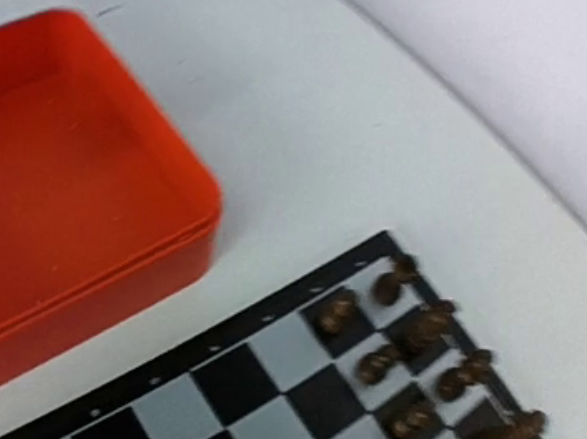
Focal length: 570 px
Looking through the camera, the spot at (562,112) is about 40.4 centimeters away.
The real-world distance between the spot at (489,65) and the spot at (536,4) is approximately 7.0 centimeters.
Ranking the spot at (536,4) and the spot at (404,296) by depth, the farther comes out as the spot at (536,4).
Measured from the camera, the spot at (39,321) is 22.2 centimeters away.
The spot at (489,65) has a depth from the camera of 43.6 centimeters.
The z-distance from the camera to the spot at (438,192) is 37.9 centimeters.
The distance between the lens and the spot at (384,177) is 37.5 centimeters.
